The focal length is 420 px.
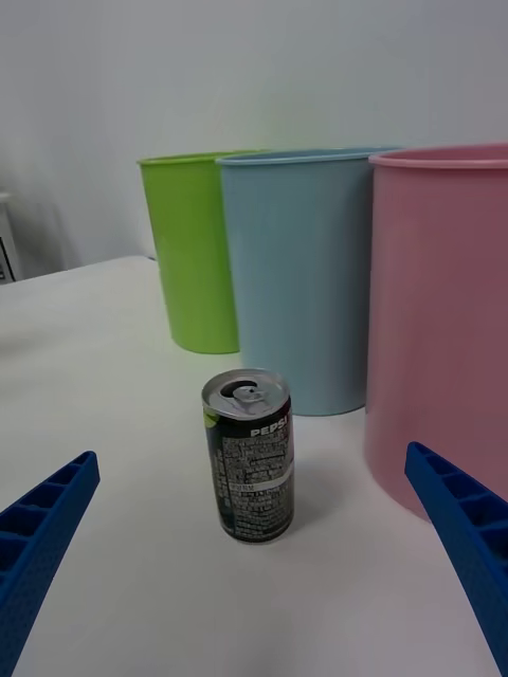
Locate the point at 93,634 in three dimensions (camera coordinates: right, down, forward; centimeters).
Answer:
(-8.6, 16.2, 22.7)

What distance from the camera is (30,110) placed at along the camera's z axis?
1321 millimetres

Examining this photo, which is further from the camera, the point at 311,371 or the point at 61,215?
the point at 61,215

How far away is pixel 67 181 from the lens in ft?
4.142

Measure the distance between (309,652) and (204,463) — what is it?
6.27 inches

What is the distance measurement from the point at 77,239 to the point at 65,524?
56.08 inches

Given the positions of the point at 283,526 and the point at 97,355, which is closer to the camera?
the point at 283,526

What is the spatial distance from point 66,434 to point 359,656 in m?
0.301

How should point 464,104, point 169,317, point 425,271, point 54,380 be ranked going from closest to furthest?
point 425,271
point 464,104
point 54,380
point 169,317

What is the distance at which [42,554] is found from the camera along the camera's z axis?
98mm

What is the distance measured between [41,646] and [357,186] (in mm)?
341

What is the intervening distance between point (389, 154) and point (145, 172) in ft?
0.880

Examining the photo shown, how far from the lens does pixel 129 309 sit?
676mm

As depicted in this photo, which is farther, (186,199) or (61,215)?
(61,215)

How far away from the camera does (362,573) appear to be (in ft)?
0.813

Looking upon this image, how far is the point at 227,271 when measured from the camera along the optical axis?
0.460 meters

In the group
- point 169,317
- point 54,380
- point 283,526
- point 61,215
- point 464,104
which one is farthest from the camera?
point 61,215

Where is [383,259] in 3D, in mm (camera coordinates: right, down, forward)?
(79, -48, 245)

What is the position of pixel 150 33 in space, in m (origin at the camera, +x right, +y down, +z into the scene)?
(-0.157, -0.491, 0.653)

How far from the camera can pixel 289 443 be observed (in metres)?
0.250

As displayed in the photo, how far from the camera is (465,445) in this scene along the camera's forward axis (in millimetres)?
241

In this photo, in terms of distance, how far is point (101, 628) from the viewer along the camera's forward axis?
0.229 m

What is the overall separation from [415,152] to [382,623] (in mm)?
296
